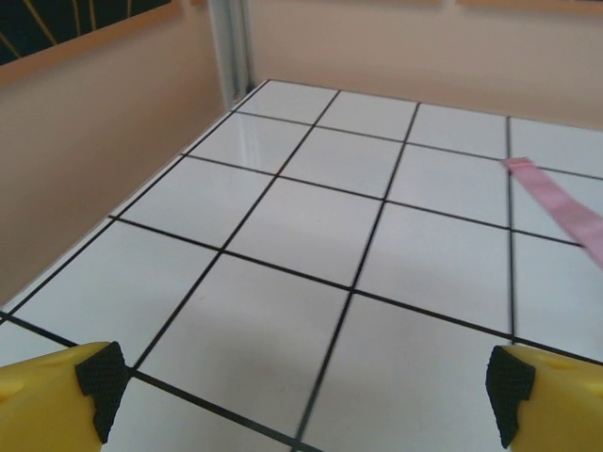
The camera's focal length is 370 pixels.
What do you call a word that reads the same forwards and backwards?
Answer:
A palindrome
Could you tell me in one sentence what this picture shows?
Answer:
A white surface divided into squares by dark lines, with a pink strip lying on it at the right, peach-coloured walls behind, and yellow gripper fingers with dark pads at the lower edges.
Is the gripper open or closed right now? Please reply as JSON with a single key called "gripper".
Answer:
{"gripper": "open"}
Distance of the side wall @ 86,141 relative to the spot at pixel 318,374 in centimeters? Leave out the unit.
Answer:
27.0
